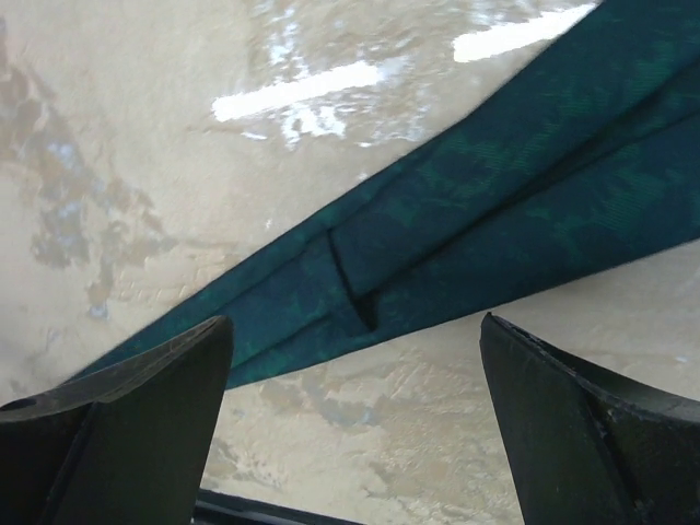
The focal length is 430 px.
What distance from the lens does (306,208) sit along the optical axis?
0.637 ft

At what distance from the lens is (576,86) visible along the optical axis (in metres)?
0.13

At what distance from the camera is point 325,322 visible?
20.4 centimetres

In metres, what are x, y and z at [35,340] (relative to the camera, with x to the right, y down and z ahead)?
(-0.248, 0.055, 0.326)

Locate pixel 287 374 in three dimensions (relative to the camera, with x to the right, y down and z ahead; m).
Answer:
(-0.039, 0.058, 0.235)

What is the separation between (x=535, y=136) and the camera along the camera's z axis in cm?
14.1

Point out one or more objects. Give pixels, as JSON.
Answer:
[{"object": "tie", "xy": [492, 207]}]

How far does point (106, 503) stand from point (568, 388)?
0.289 feet

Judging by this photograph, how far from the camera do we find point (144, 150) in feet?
0.72

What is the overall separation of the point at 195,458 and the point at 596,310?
14.6cm

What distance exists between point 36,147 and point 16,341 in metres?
0.18

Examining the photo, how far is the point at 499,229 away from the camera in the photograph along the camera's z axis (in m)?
0.16

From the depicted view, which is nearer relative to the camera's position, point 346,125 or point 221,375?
point 221,375

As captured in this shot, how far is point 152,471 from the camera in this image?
3.55 inches

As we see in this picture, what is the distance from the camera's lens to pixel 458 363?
192 millimetres

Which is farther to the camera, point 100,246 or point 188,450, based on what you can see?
point 100,246

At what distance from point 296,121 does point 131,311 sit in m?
0.17

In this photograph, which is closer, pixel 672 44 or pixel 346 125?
pixel 672 44
